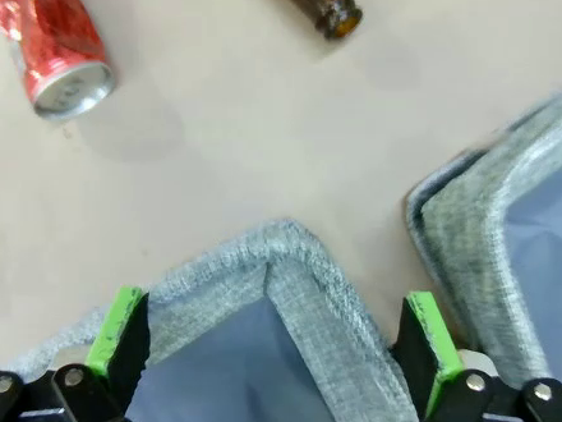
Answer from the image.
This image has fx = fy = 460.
**Question:** dist the surface at (58, 418) to the surface at (105, 85)? [metres] Tell me briefly.
**Answer:** The distance is about 0.22m.

**Question:** dist the surface at (125, 18) to the surface at (176, 375)? [metres] Tell me briefly.
**Answer:** The distance is about 0.22m.

**Question:** dist the surface at (171, 32) to the surface at (235, 78)? [metres] Tell me briefly.
**Answer:** The distance is about 0.05m.

**Question:** What depth does the camera see the surface at (105, 85) at? [metres] Tell me briefly.
**Answer:** 0.26m from the camera.

**Question:** depth from camera for the surface at (7, 303)
[metres] Tell me briefly.
**Answer:** 0.25m or so.

**Question:** Find the distance between the surface at (235, 78) and the camera. [metres] Tell me briefly.
**Answer:** 0.27m or so.

**Question:** i need the depth for the surface at (171, 32)
[metres] Tell me briefly.
**Answer:** Maybe 0.27m.

